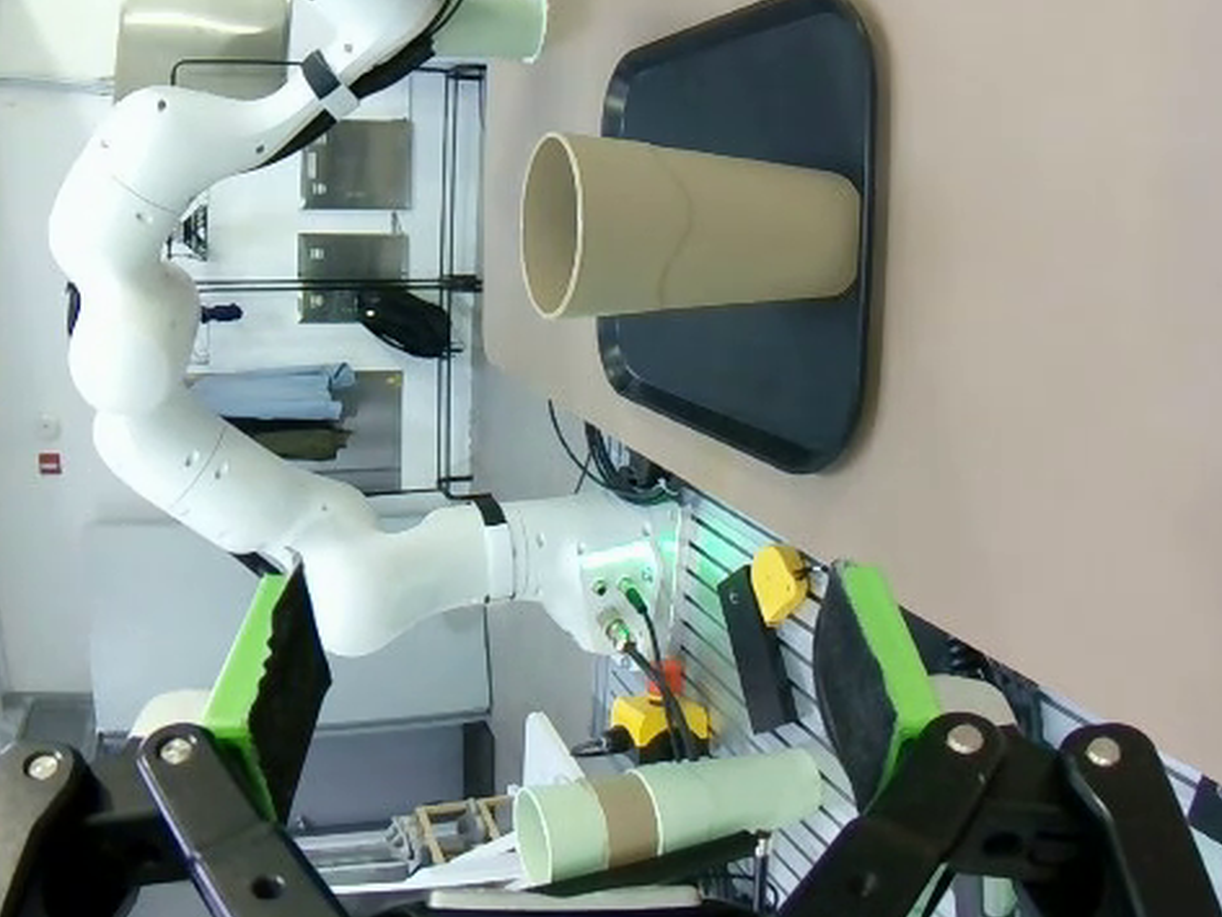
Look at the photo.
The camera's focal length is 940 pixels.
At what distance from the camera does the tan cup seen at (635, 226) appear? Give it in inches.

15.7 inches.

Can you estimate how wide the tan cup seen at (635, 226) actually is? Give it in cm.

7.2 centimeters.

